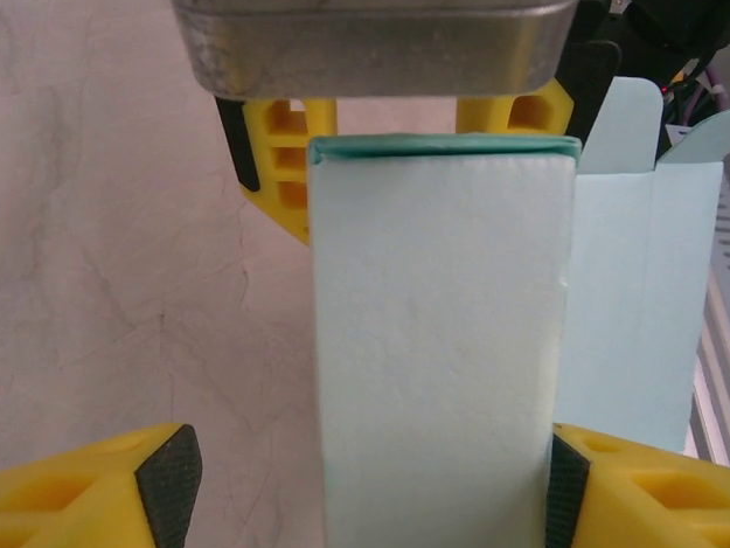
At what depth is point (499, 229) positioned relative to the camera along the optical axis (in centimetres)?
6.8

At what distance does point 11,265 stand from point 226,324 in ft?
0.434

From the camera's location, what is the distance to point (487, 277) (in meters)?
0.070

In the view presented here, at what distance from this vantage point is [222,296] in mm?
276

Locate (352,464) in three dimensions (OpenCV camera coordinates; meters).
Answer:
(-0.002, 0.032, 0.076)

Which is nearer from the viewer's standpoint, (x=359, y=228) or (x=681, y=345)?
(x=359, y=228)

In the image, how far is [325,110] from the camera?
0.358ft

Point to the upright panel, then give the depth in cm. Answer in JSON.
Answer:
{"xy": [442, 345], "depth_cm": 7.2}

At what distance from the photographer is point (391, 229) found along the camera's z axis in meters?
0.069

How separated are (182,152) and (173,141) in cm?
1.2

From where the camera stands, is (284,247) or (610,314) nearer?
(610,314)

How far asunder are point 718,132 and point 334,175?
0.658ft

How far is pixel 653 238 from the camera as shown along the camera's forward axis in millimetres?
205

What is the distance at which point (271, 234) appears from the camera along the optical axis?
0.981 feet

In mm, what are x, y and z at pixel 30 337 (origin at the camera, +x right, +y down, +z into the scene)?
(-186, 35, 251)

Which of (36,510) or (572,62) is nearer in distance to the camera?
(36,510)

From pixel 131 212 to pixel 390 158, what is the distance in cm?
27.4

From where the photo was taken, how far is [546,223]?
68 mm
